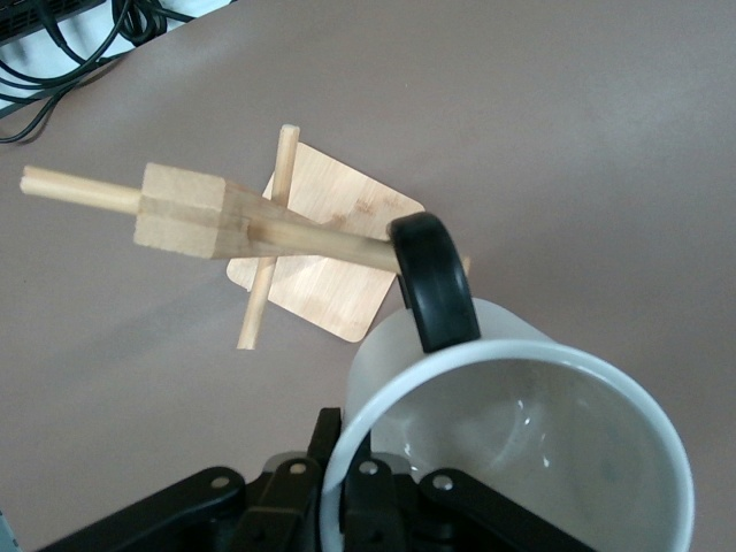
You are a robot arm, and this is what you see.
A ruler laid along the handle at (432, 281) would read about 3.9 centimetres.
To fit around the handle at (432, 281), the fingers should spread 1.7 centimetres.
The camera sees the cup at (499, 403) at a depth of 19.2 centimetres.
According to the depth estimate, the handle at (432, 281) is 11.8 centimetres from the camera.
